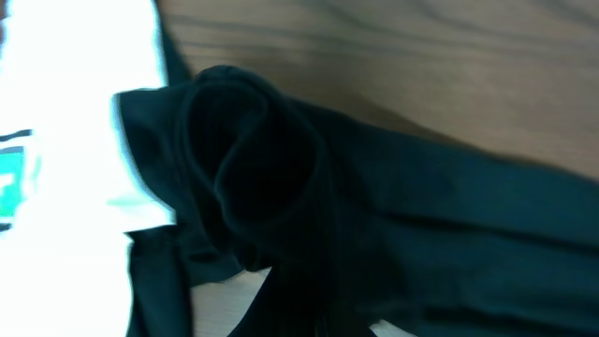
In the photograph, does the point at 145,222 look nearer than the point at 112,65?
Yes

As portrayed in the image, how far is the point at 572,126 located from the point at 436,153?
10.7cm

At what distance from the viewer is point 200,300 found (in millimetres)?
243

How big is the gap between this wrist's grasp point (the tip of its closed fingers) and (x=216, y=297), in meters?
0.176

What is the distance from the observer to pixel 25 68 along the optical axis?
0.851ft

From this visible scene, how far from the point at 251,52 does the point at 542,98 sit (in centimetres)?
24.2

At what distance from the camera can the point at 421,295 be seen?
22.5 centimetres

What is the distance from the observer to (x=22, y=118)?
25.4 centimetres

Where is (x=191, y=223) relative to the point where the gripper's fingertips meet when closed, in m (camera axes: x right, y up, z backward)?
(-0.081, -0.007, -0.130)

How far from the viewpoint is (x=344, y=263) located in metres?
0.232

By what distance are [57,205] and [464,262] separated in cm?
30.0

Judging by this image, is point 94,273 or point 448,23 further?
point 448,23

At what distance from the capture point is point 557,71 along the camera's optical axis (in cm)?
24.0

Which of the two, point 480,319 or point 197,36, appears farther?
point 197,36

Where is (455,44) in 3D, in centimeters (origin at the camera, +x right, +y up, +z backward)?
(12.7, 10.3, -25.1)

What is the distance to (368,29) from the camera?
259 millimetres

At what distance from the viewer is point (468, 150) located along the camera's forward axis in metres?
0.239

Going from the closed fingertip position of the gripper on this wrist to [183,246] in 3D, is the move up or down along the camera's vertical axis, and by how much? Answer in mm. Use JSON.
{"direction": "down", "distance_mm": 25}

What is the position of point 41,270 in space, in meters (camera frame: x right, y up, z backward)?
(-0.194, -0.075, -0.224)

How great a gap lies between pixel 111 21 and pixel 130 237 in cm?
17.7

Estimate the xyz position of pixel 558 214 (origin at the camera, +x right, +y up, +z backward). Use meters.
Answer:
(0.191, -0.034, -0.224)

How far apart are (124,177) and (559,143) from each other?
0.329 m

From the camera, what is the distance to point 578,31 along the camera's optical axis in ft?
0.796

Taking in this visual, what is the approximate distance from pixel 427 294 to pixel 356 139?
128 mm

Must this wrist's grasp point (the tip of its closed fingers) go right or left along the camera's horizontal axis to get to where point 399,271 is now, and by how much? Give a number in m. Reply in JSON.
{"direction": "right", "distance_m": 0.074}
